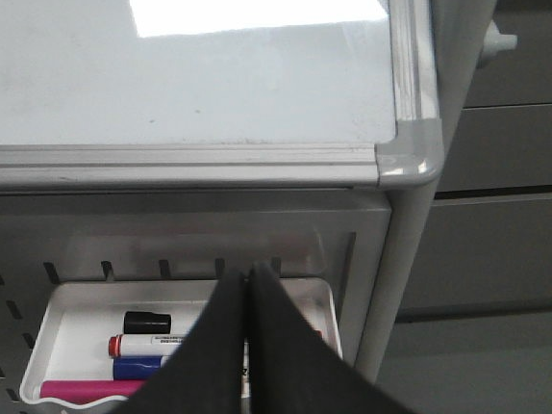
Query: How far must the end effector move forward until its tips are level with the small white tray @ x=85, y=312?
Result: 18.9 centimeters
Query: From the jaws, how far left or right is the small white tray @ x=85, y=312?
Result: 11.6 centimeters to the left
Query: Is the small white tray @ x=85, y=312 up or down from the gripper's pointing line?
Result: down
